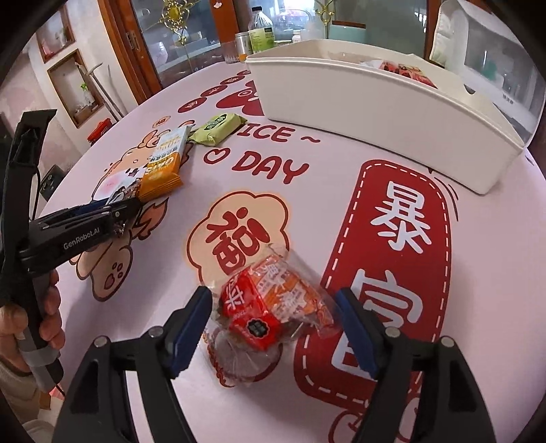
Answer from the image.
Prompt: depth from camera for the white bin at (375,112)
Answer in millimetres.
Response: It's about 153 mm away.

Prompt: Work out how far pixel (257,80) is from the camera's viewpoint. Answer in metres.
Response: 0.184 m.

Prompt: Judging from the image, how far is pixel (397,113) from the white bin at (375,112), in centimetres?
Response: Roughly 2.1 cm.

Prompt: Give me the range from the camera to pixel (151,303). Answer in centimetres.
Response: Looks like 13.1 cm.

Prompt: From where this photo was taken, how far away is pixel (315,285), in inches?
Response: I'd say 5.0 in.

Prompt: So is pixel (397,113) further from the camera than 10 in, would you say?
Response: no

